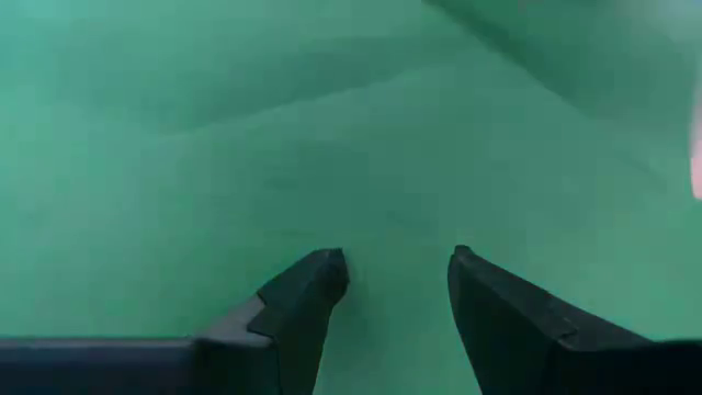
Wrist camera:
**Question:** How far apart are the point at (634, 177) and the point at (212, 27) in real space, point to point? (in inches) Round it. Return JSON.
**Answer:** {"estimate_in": 7}

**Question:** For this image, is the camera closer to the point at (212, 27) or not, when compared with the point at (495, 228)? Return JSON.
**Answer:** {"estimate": true}

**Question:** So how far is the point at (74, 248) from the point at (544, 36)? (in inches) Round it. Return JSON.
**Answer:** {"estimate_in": 7}

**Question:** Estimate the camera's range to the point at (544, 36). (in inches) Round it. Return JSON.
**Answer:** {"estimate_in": 5}

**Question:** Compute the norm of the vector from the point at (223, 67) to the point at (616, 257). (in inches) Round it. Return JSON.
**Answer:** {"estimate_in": 6}

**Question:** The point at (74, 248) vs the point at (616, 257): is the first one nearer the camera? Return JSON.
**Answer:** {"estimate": true}

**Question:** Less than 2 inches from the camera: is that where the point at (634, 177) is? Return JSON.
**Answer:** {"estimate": false}

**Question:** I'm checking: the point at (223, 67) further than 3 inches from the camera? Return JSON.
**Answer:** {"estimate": true}

